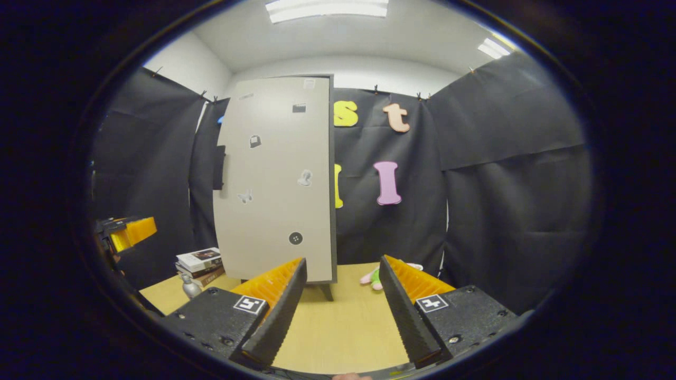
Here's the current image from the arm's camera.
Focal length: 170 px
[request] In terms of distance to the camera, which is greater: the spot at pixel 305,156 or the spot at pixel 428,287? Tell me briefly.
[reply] Looks like the spot at pixel 305,156.
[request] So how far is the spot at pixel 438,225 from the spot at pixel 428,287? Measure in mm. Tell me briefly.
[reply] Best guess: 1273 mm.
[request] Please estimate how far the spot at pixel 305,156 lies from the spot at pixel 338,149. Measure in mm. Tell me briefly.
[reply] Approximately 699 mm.
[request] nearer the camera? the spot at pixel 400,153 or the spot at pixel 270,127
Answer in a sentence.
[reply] The spot at pixel 270,127 is the nearer one.
